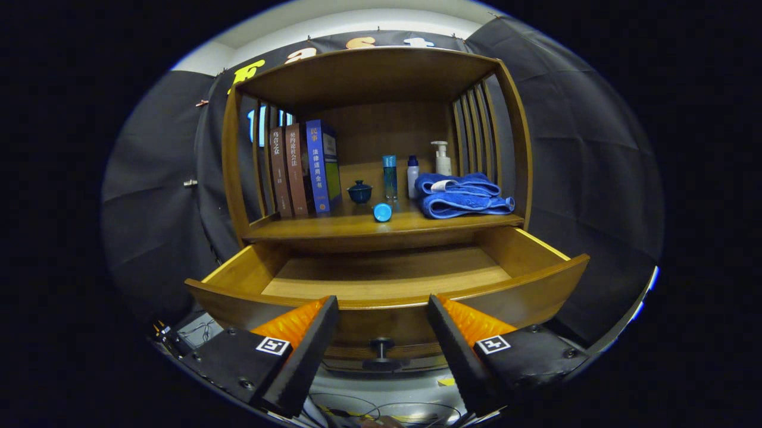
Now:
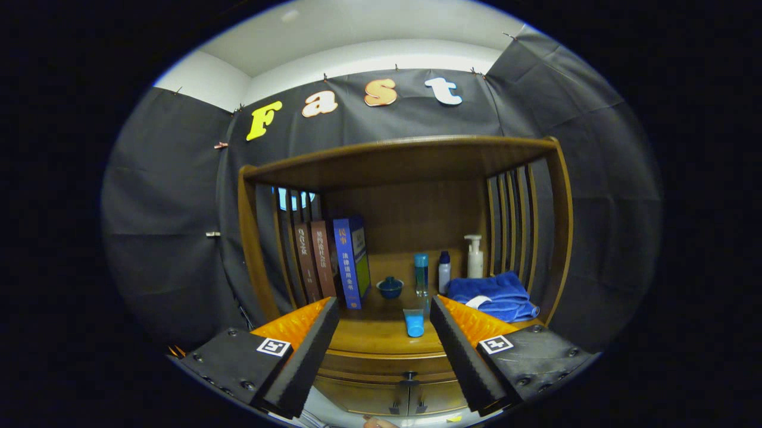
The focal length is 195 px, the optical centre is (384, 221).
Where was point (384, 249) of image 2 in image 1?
[354, 160]
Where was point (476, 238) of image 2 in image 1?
[442, 143]
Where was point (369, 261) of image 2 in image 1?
[340, 171]
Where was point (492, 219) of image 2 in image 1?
[458, 134]
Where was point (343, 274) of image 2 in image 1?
[313, 171]
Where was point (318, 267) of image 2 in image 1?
[289, 166]
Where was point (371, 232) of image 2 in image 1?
[342, 144]
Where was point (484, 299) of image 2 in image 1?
[452, 183]
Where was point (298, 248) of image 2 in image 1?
[271, 149]
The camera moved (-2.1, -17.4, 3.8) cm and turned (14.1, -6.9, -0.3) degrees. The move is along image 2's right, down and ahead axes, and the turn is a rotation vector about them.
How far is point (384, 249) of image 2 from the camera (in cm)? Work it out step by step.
Match in image 1: (354, 160)
Lens distortion: too large to triangulate
Estimated depth ≈ 60.7 cm
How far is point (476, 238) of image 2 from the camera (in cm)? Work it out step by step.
Match in image 1: (442, 143)
Lens distortion: too large to triangulate
Estimated depth ≈ 47.8 cm
